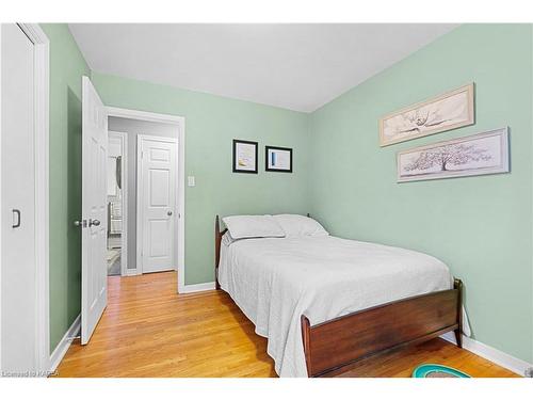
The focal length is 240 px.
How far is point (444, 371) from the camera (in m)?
1.409
